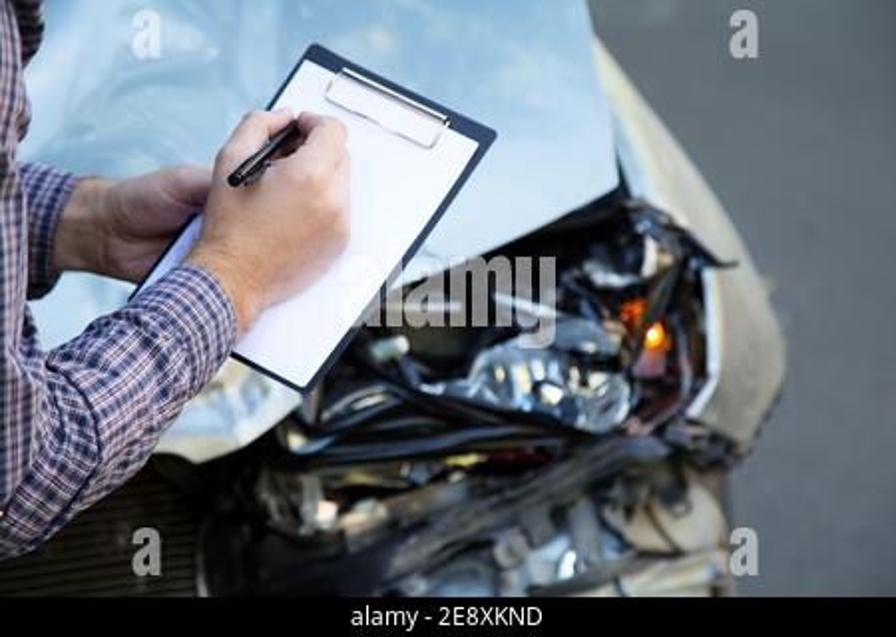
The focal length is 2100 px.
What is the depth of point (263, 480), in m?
2.483
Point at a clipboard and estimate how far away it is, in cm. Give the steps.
Position in the image: (377, 212)
Endpoints: (277, 379), (413, 92)
Apparent size = √((413 - 277)² + (379 - 92)²) = 318 px
Real size ≈ 28.4 cm
Distance = focal length × real size / apparent size = 2100 × 28.4 / 318 = 187.5 cm
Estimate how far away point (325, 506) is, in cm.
251.0
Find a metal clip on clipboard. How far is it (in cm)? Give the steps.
Position in the image: (387, 108)
Endpoints: (331, 82), (441, 134)
Apparent size = √((441 - 331)² + (134 - 82)²) = 122 px
Real size ≈ 11.1 cm
Distance = focal length × real size / apparent size = 2100 × 11.1 / 122 = 191.1 cm
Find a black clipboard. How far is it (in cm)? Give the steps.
Position in the image: (443, 208)
Endpoints: (287, 383), (411, 92)
Apparent size = √((411 - 287)² + (383 - 92)²) = 316 px
Real size ≈ 28.9 cm
Distance = focal length × real size / apparent size = 2100 × 28.9 / 316 = 192.1 cm
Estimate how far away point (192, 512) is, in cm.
257.3
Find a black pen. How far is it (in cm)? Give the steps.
Position in the image: (263, 156)
Endpoints: (233, 186), (297, 124)
Apparent size = √((297 - 233)² + (186 - 124)²) = 89 px
Real size ≈ 7.6 cm
Distance = focal length × real size / apparent size = 2100 × 7.6 / 89 = 179.3 cm
